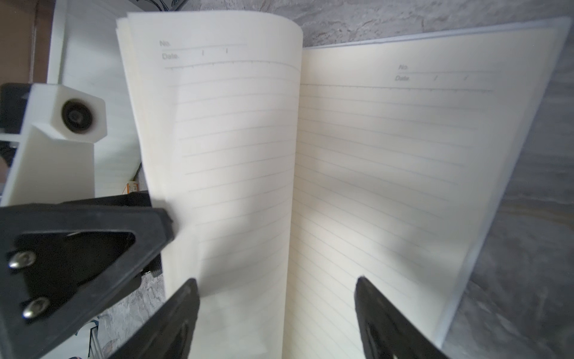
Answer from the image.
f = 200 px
Q1. Tell me the distance between the camera and the spot at <100, 25>. In inches, please. Roughly is fine. Don't use digits.
A1. nine inches

Q2. Compare the spot at <371, 324> with the spot at <253, 129>: which one is closer to the camera?
A2. the spot at <371, 324>

Q3. How far into the scene is the spot at <392, 293>, counting from the camera (inches)? Roughly is fine. Don't use digits.
A3. four inches

Q4. the depth at the spot at <381, 253> (inches)? Roughly is fine. Don't use digits.
A4. five inches

Q5. Estimate how far from the lens the spot at <434, 174> is. In inches, please. Roughly is fine. Don't use digits.
A5. four inches

Q6. Give the depth of the spot at <507, 191> relative to the camera. In inches, please. Roughly is fine. Don't use digits.
A6. three inches

